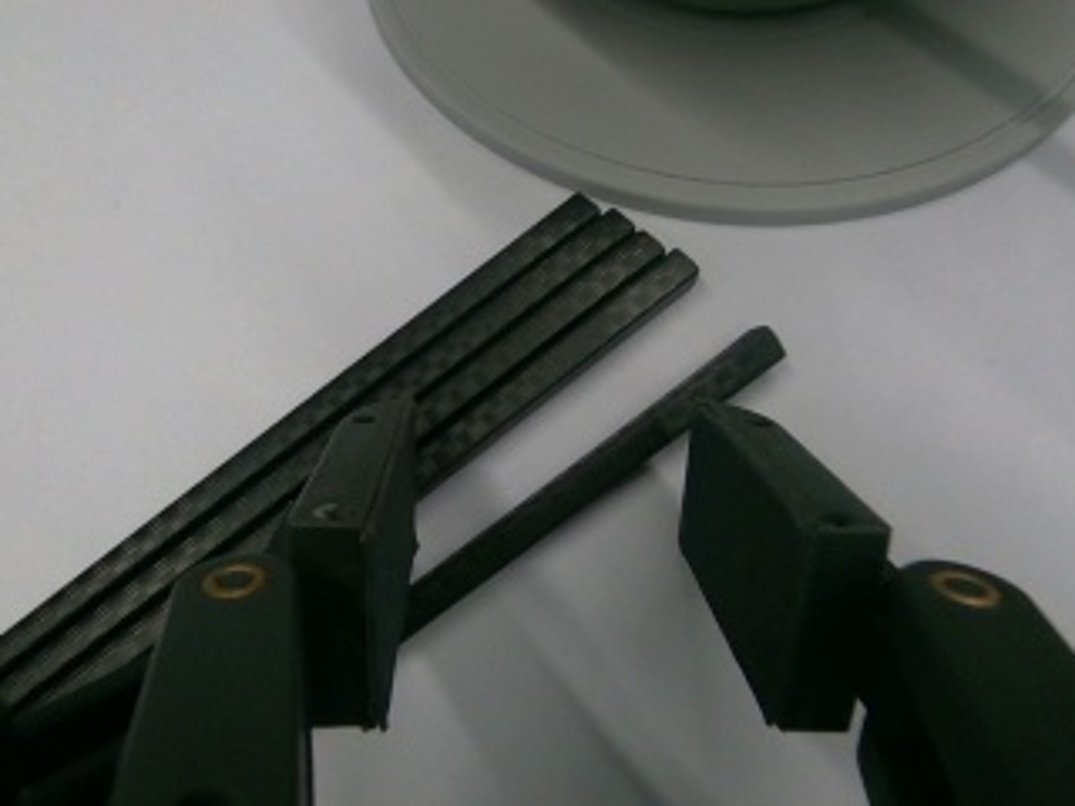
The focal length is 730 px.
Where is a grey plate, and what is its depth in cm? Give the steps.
Position in the image: (828, 112)
Edge pixels: (448, 112), (1069, 112)
Apparent span = 1069 - 448 = 621 px
Actual span ~ 11.5 cm
Depth = focal length * actual span / apparent span = 730 * 11.5 / 621 = 13.5 cm
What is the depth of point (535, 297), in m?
0.122
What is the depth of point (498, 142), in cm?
13.7
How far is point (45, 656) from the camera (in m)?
0.106
